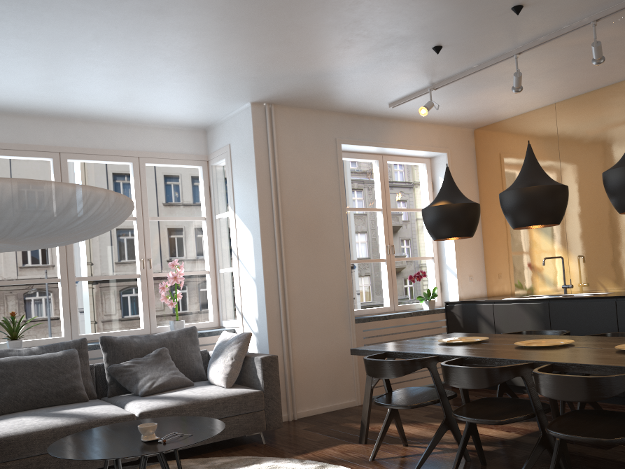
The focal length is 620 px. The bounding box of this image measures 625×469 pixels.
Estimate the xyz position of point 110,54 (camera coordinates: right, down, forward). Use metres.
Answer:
(-1.34, -1.19, 4.22)

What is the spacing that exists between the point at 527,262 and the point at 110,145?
14.1 feet

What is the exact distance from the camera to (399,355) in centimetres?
401

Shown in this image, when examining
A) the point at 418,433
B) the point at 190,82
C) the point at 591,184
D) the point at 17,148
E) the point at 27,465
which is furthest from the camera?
the point at 591,184

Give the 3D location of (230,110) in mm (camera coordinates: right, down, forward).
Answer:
(-735, -1114, 5665)

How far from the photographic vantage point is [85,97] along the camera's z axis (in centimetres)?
505

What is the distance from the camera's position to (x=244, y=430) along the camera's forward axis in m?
4.46

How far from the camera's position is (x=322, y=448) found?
14.1 ft

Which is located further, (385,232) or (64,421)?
(385,232)

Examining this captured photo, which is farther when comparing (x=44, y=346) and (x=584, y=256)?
(x=584, y=256)

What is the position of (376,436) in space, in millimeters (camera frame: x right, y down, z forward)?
(479, 1503, 4522)

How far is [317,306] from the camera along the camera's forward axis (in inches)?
221

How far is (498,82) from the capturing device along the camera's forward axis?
17.8 feet

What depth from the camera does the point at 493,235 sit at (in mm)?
6833

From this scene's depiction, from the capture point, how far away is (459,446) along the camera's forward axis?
11.4ft

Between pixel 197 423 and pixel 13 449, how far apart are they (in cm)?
125

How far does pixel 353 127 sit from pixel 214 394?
9.73ft

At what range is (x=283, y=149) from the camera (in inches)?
221

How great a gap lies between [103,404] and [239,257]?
1.87m

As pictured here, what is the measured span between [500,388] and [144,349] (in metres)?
2.83

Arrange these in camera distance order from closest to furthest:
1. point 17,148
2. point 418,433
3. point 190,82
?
point 418,433 < point 190,82 < point 17,148

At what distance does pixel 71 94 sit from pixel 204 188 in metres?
1.61

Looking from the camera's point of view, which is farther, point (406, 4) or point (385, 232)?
point (385, 232)
